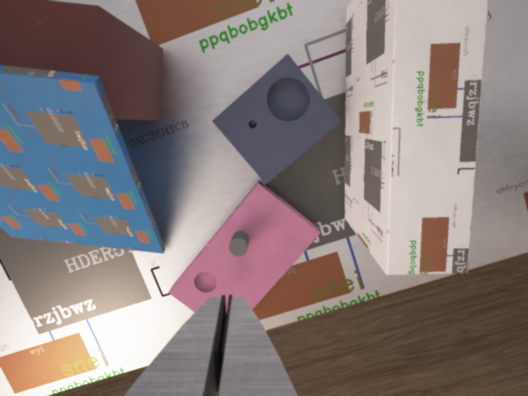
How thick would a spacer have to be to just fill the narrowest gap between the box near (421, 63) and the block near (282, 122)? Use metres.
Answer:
0.008 m
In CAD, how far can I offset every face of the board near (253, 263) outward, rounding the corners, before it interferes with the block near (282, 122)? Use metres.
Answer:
0.005 m
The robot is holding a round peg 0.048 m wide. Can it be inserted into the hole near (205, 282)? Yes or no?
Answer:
no
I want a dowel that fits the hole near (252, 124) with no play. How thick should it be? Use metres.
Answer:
0.007 m
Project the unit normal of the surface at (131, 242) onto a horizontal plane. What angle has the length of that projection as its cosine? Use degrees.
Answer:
45°
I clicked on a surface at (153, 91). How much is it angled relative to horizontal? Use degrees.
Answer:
90°
